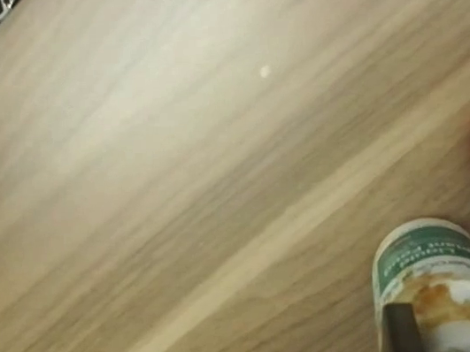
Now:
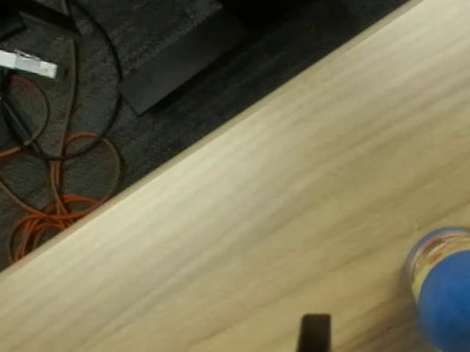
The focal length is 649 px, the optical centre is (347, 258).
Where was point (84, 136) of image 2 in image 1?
hidden
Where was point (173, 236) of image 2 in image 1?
out of view
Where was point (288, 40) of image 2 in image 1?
out of view
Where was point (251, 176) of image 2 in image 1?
out of view
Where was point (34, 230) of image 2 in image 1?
hidden
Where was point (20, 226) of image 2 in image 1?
hidden
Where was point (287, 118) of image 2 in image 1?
out of view
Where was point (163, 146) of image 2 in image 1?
hidden
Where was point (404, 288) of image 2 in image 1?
out of view
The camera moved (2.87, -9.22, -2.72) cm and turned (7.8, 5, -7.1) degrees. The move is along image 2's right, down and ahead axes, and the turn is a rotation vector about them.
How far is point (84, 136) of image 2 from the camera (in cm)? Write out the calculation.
Same point in image 1: hidden, so can't triangulate
Estimated depth ≈ 131.1 cm
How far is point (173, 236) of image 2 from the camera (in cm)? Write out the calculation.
Same point in image 1: out of view, so can't triangulate
Estimated depth ≈ 25.3 cm
